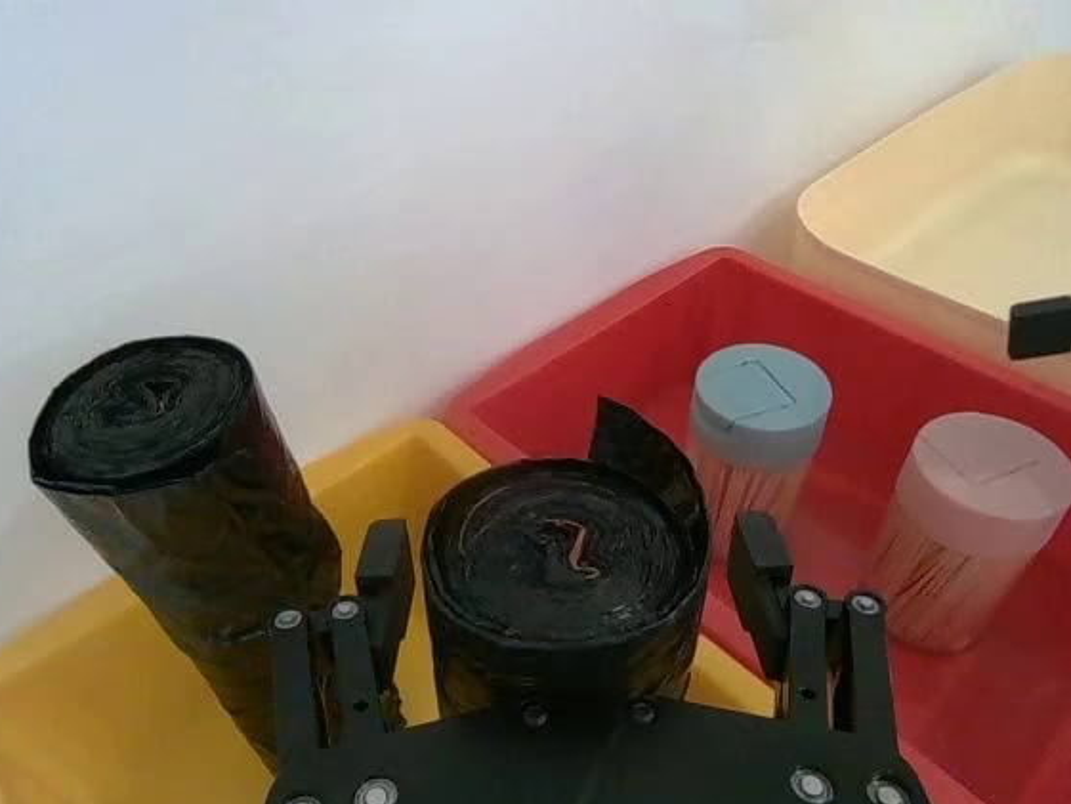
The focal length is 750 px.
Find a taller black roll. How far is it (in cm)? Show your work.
Position in the image: (159, 449)
Opposite edges: (141, 596), (298, 468)
Apparent size = sqrt((298 - 141)^2 + (596 - 468)^2) = 203 px
True size: about 4.3 cm
Distance = focal length * true size / apparent size = 750 * 4.3 / 203 = 15.9 cm
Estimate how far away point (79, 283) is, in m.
0.185
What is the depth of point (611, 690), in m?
0.131
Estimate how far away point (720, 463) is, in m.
0.284
